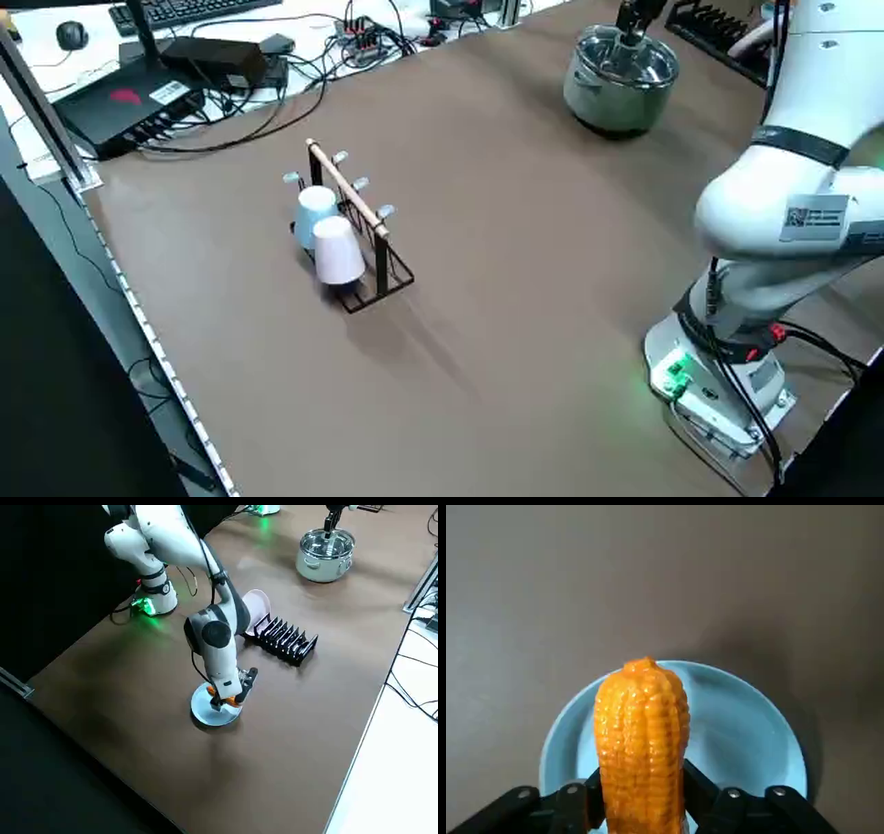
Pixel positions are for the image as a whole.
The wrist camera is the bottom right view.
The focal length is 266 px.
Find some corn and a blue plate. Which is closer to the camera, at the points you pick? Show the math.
Corn: at (640, 731), depth ~ 10.1 cm
Blue plate: at (747, 737), depth ~ 20.2 cm
Compare the depths: 10.1 < 20.2
Closer to the camera: corn
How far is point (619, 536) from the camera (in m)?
0.189
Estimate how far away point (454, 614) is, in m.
0.208
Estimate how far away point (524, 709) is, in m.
0.219
